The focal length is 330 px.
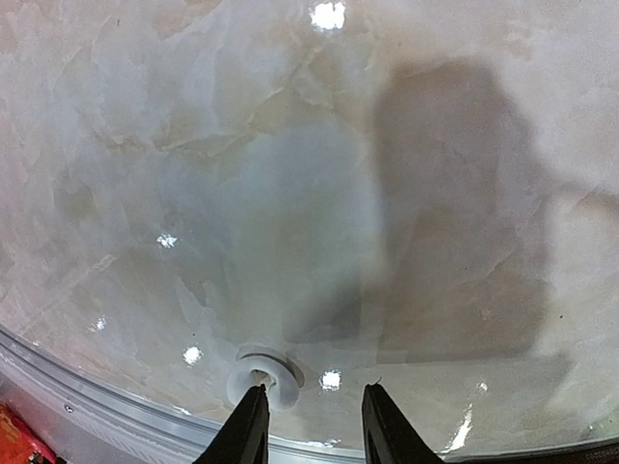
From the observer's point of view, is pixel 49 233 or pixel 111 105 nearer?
pixel 111 105

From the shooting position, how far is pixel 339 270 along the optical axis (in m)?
0.093

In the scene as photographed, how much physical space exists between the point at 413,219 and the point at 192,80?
0.069 metres

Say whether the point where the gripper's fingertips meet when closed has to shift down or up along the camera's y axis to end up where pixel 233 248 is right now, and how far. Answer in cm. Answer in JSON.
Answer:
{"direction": "up", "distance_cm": 4.7}

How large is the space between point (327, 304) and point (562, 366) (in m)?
0.093

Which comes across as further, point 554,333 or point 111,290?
point 111,290

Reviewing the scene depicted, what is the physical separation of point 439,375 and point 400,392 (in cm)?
1.7

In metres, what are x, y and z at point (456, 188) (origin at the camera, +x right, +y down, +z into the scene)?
(0.036, -0.010, 0.076)

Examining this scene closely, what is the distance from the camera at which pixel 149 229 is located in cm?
10.3

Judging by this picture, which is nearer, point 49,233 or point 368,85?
point 368,85

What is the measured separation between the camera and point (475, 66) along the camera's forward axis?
6.2 centimetres

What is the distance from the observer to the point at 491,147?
6.9 cm

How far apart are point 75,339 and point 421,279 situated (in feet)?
0.626

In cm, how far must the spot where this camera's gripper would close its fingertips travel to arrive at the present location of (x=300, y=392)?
3.1

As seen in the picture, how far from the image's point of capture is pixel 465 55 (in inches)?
2.43

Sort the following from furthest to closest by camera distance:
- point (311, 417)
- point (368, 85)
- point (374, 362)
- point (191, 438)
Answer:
point (191, 438)
point (311, 417)
point (374, 362)
point (368, 85)

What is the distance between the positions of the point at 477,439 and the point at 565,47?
0.498 feet

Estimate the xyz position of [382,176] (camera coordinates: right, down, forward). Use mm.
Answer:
(17, -13, 79)

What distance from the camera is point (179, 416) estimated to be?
0.520 feet

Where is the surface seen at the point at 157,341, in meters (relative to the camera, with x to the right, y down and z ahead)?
(-0.068, 0.049, 0.129)

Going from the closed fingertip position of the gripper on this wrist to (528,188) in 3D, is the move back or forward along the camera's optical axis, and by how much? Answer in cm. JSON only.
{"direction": "back", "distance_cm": 2.3}

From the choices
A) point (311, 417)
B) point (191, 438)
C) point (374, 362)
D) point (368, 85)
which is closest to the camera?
point (368, 85)

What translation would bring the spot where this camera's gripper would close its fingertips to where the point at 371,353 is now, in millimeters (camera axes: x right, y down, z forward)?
(19, -12, 10)

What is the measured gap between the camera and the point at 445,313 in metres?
0.091

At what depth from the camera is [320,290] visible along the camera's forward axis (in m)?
0.097

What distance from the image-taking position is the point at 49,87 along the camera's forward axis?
88 millimetres

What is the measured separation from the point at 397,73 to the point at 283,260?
0.059 m
